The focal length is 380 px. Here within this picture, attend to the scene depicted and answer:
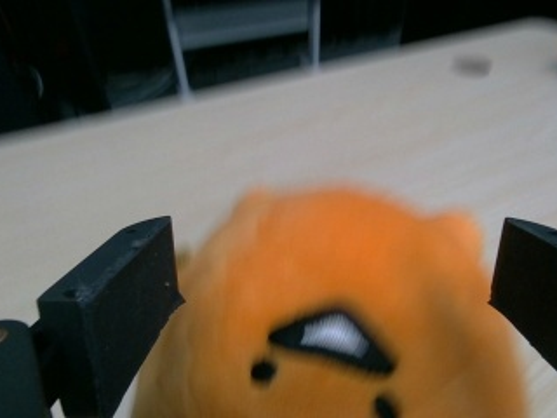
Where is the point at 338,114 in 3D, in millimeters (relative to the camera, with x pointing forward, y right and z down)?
(360, 58, -91)

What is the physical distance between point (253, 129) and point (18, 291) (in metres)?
0.21

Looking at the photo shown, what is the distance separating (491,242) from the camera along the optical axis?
23.1 cm

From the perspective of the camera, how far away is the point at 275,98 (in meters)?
0.39

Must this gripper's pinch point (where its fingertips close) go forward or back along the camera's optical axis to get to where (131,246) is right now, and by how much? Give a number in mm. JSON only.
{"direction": "back", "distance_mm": 35}

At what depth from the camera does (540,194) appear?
0.858 ft

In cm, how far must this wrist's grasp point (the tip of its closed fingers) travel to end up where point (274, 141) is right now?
22.7

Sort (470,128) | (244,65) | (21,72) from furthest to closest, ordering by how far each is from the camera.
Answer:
(244,65) > (21,72) > (470,128)

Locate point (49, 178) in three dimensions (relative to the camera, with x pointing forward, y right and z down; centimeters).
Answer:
(30.1, -17.8, -2.4)

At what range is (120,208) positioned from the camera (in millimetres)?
272

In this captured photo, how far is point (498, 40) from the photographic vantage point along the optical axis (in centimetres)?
49.5

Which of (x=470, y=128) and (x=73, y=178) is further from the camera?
(x=470, y=128)

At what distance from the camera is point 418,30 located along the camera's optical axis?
1362 millimetres

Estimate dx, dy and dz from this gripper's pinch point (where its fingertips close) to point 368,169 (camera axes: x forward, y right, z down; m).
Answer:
(0.182, 0.054, -0.037)

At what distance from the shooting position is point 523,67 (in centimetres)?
42.8

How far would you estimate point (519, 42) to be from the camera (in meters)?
0.48

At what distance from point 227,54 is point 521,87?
2.03 metres

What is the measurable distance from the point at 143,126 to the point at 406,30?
138.6cm

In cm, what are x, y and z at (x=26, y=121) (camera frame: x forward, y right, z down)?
(128.8, -83.3, -29.2)

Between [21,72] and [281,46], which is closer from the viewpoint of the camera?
[21,72]

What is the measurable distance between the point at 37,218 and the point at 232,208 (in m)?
0.13

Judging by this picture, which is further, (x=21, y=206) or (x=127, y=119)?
(x=127, y=119)

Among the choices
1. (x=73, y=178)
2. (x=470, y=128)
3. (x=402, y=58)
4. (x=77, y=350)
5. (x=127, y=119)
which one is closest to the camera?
(x=77, y=350)

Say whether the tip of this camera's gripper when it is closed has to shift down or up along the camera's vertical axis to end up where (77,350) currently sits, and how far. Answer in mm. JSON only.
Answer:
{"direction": "down", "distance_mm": 16}

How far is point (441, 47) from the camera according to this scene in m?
0.48

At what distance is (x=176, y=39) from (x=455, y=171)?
1803mm

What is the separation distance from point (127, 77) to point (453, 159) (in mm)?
2054
